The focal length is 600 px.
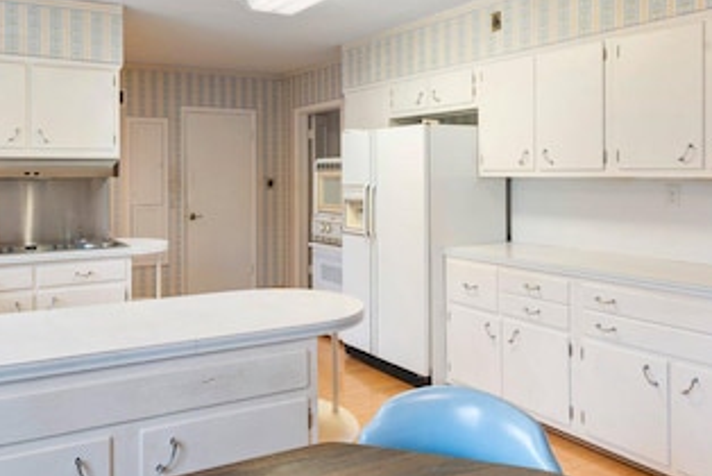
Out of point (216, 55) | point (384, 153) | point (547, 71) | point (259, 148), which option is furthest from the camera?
point (259, 148)

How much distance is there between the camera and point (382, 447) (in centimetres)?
138

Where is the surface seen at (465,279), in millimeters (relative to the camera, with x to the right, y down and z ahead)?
(616, 225, 3746)

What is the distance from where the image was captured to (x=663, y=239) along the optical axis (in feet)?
11.2

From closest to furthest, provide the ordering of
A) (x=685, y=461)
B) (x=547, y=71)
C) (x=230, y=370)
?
(x=230, y=370) → (x=685, y=461) → (x=547, y=71)

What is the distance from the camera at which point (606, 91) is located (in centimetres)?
321

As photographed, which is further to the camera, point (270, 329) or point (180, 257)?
point (180, 257)

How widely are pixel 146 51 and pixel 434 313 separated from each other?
3257 millimetres

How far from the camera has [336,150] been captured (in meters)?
5.96

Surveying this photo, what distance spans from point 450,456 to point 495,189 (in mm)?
2931

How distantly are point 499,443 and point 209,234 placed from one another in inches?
196

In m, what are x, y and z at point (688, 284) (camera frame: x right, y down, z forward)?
(1.35, 0.17, 2.76)

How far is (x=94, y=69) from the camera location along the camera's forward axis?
11.7ft

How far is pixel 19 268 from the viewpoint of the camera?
3.21 m

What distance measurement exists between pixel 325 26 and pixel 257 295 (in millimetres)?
2725

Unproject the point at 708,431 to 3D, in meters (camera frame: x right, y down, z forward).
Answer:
(1.39, 0.76, 2.79)

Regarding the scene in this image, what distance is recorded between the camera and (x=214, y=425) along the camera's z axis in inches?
67.8

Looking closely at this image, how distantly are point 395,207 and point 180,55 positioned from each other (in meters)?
2.57

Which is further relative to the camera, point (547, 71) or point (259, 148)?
point (259, 148)

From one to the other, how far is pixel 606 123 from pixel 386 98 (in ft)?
5.77

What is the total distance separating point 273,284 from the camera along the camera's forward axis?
21.1 feet

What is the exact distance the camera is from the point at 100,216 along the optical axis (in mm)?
3931

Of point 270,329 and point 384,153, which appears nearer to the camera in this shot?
point 270,329
